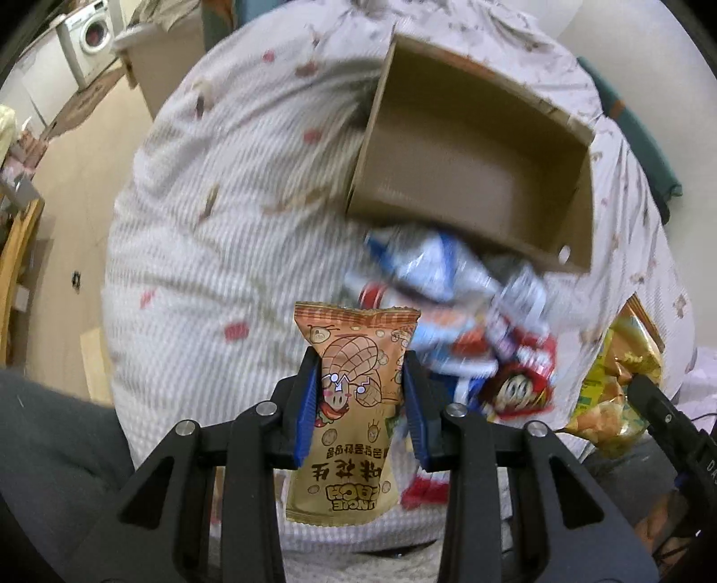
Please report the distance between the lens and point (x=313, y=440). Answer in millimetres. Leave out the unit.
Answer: 94
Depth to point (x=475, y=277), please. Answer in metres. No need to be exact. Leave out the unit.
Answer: 0.22
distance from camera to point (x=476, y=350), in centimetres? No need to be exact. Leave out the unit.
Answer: 20
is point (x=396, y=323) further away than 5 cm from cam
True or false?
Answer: True.
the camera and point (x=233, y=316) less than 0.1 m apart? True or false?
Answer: False.
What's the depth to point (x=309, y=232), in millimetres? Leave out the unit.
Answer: 264
